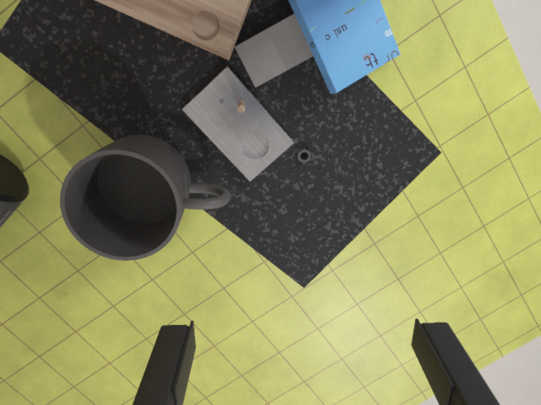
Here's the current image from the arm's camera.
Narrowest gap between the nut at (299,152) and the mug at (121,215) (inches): 3.1 inches
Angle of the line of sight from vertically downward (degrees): 19°
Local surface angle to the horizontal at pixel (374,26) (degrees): 18°
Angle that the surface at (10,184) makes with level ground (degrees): 90°
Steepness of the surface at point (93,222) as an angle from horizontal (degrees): 90°
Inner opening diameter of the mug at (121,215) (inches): 3.6 inches
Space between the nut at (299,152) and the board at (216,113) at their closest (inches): 0.4 inches
